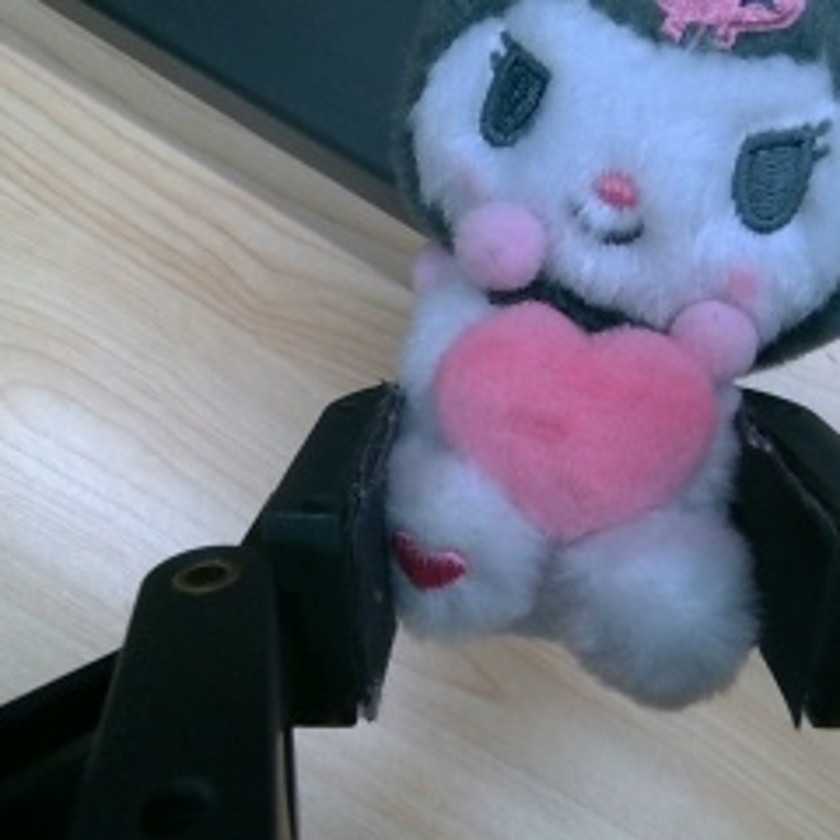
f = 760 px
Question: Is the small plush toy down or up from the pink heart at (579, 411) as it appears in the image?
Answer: Up

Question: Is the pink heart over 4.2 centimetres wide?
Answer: No

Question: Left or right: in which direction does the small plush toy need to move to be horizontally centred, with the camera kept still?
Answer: Left

